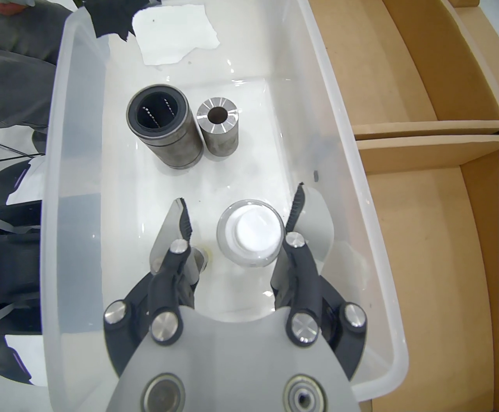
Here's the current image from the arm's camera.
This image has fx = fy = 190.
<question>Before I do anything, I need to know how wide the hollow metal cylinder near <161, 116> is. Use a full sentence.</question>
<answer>The hollow metal cylinder near <161, 116> is approximately 4.7 centimetres in width.</answer>
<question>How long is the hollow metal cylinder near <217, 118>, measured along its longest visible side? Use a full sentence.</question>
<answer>The longest visible dimension of the hollow metal cylinder near <217, 118> is 5.8 centimetres.</answer>
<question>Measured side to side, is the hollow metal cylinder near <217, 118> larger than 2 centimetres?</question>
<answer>yes</answer>
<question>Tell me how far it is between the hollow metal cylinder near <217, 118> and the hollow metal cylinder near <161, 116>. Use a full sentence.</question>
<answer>A string stretched from the hollow metal cylinder near <217, 118> to the hollow metal cylinder near <161, 116> would measure 5.4 centimetres.</answer>
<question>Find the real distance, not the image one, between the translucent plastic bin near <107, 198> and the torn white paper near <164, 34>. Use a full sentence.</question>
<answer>From the translucent plastic bin near <107, 198> to the torn white paper near <164, 34> it is 17.7 centimetres.</answer>
